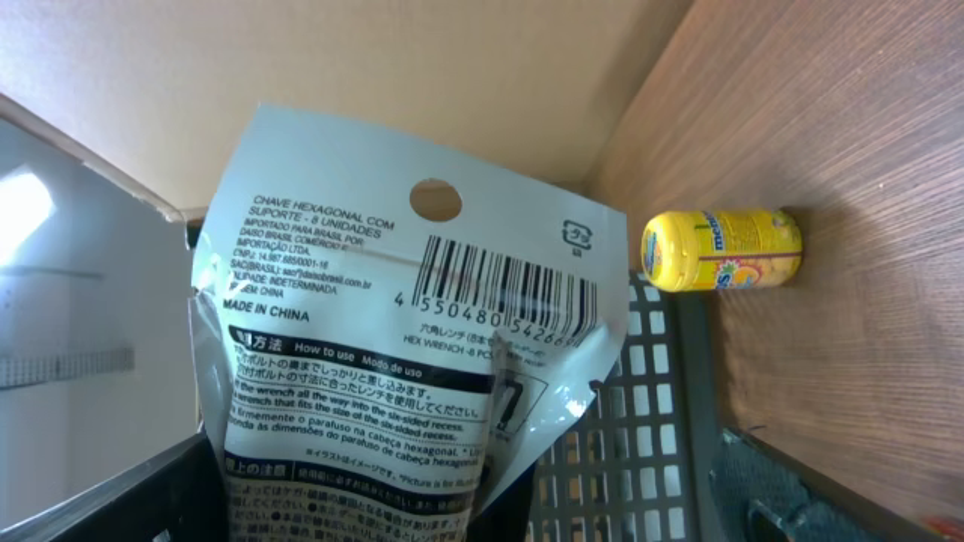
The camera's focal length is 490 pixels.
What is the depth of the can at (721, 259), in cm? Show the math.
True size ~ 5.1 cm
Edges: (720, 213), (723, 288)
Apparent size = sqrt((723 - 720)**2 + (288 - 213)**2) = 75 px
Depth = focal length * true size / apparent size = 490 * 5.1 / 75 = 33.3 cm
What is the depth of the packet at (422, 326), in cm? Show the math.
True size ~ 7.4 cm
Edges: (191, 321), (623, 332)
Apparent size = sqrt((623 - 191)**2 + (332 - 321)**2) = 432 px
Depth = focal length * true size / apparent size = 490 * 7.4 / 432 = 8.4 cm
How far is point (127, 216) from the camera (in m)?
2.335
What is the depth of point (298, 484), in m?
0.081
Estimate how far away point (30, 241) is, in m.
1.979
